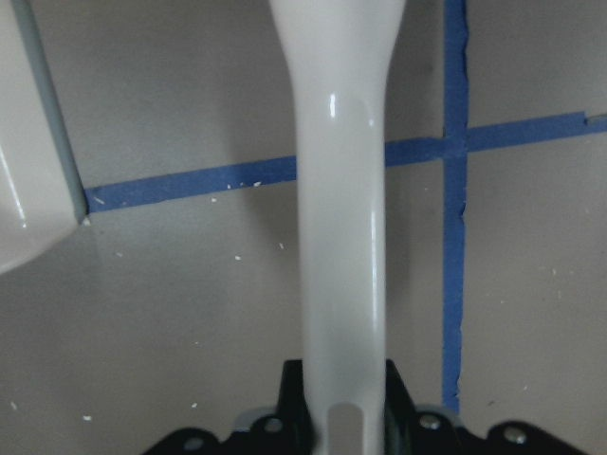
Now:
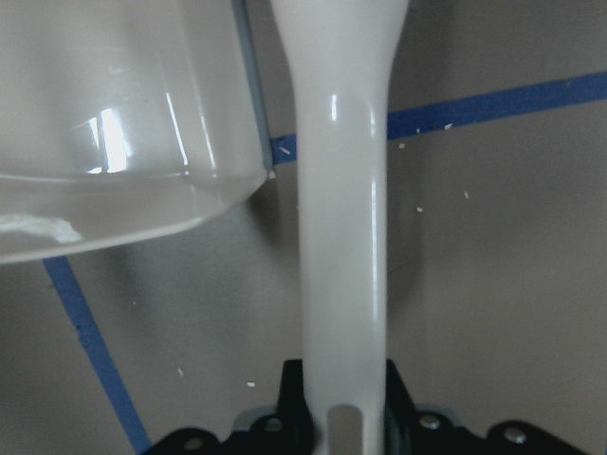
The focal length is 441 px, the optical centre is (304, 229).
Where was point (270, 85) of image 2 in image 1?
[76, 137]
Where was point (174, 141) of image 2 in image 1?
out of view
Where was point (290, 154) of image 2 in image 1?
[106, 203]
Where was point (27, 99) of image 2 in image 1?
out of view
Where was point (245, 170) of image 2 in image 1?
[54, 217]
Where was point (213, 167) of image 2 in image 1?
[20, 213]
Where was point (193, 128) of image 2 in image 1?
out of view
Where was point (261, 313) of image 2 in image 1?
[85, 355]
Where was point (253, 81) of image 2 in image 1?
[58, 132]
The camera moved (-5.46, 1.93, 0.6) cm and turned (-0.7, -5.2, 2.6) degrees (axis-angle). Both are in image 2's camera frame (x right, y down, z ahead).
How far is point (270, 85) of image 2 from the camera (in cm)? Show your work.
Same point in image 1: (76, 137)
Lens distortion: small
Without the rotation = (76, 137) rotated by (0.7, 5.2, -2.6) degrees = (120, 144)
Shift in x = 120 - 270 = -150 px
Pixels from centre = 120 - 304 = -184 px
Depth = (focal length × move right - pixels from centre × move ahead) / shift = (441 × (-5.46) - (-184) × 0.6) / (-150) = (-2407.86 - (-110.4)) / (-150) = -2297.46 / (-150) = 15.3 cm
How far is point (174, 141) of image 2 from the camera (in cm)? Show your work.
Same point in image 1: out of view, so can't triangulate
Depth by eye ≈ 15.7 cm
